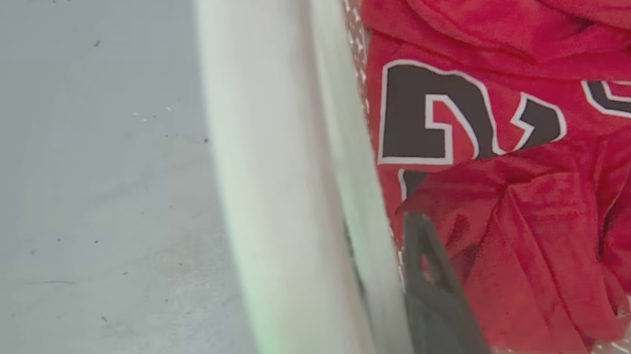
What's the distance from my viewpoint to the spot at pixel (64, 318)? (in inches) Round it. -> ~10 in
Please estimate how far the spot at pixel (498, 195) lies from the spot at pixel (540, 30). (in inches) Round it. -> ~3 in
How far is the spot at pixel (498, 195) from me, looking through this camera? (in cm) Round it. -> ~19 cm
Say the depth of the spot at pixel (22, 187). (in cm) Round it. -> ~24 cm
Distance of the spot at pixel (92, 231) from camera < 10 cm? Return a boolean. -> false
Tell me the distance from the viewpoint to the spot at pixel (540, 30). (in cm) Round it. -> ~17 cm
